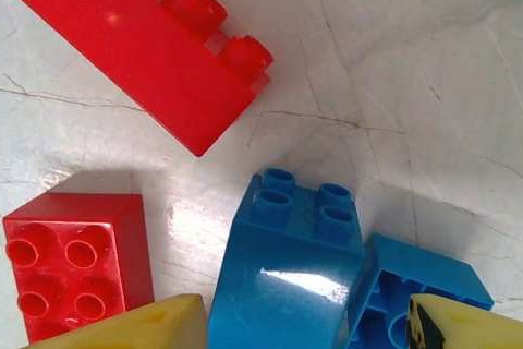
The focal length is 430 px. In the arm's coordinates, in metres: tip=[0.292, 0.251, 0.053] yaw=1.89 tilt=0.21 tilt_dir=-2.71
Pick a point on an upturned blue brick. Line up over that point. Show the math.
Upturned blue brick: at (397, 328)
Going straight down, the gripper lands at: (306, 299)
Offset right in the image ≈ 0.023 m
Offset up in the image ≈ -0.016 m
Image right, in the arm's axes = (cos(yaw), sin(yaw)) = (cos(1.89), sin(1.89)) = (-0.314, 0.949)
Image up, in the arm's axes = (-sin(yaw), cos(yaw)) = (-0.949, -0.314)
Move = offset right * image right + offset up * image up = 0.023 * (-0.314, 0.949) + (-0.016) * (-0.949, -0.314) = (0.008, 0.027) m
Goal = tip + move = (0.292, 0.251) + (0.008, 0.027) = (0.300, 0.278) m
Length of the move = sqrt(0.008^2 + 0.027^2) = 0.028 m
Lined up to begin with (within 0.02 m)? 0.028 >= 0.02, so no
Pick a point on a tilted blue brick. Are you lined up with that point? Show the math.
Tilted blue brick: at (282, 290)
Going straight down, the gripper lands at: (306, 299)
Offset right in the image ≈ -0.006 m
Offset up in the image ≈ 0.002 m
Image right, in the arm's axes = (cos(yaw), sin(yaw)) = (cos(1.89), sin(1.89)) = (-0.314, 0.949)
Image up, in the arm's axes = (-sin(yaw), cos(yaw)) = (-0.949, -0.314)
Move = offset right * image right + offset up * image up = -0.006 * (-0.314, 0.949) + 0.002 * (-0.949, -0.314) = (0.000, -0.006) m
Goal = tip + move = (0.292, 0.251) + (0.000, -0.006) = (0.292, 0.245) m
Length of the move = sqrt(0.000^2 + (-0.006)^2) = 0.006 m
Lined up (within 0.02 m)? 0.006 < 0.02, so yes
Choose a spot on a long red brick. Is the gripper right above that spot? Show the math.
Long red brick: at (118, 13)
Going straight down, the gripper lands at: (306, 299)
Offset right in the image ≈ -0.037 m
Offset up in the image ≈ 0.064 m
Image right, in the arm's axes = (cos(yaw), sin(yaw)) = (cos(1.89), sin(1.89)) = (-0.314, 0.949)
Image up, in the arm's axes = (-sin(yaw), cos(yaw)) = (-0.949, -0.314)
Move = offset right * image right + offset up * image up = -0.037 * (-0.314, 0.949) + 0.064 * (-0.949, -0.314) = (-0.049, -0.055) m
Goal = tip + move = (0.292, 0.251) + (-0.049, -0.055) = (0.243, 0.196) m
Length of the move = sqrt((-0.049)^2 + (-0.055)^2) = 0.074 m
Lined up (within 0.02 m)? 0.074 >= 0.02, so no
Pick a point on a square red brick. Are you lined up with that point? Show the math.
Square red brick: at (64, 262)
Going straight down, the gripper lands at: (306, 299)
Offset right in the image ≈ -0.066 m
Offset up in the image ≈ 0.001 m
Image right, in the arm's axes = (cos(yaw), sin(yaw)) = (cos(1.89), sin(1.89)) = (-0.314, 0.949)
Image up, in the arm's axes = (-sin(yaw), cos(yaw)) = (-0.949, -0.314)
Move = offset right * image right + offset up * image up = -0.066 * (-0.314, 0.949) + 0.001 * (-0.949, -0.314) = (0.020, -0.063) m
Goal = tip + move = (0.292, 0.251) + (0.020, -0.063) = (0.312, 0.188) m
Length of the move = sqrt(0.020^2 + (-0.063)^2) = 0.066 m
Lined up (within 0.02 m)? 0.066 >= 0.02, so no
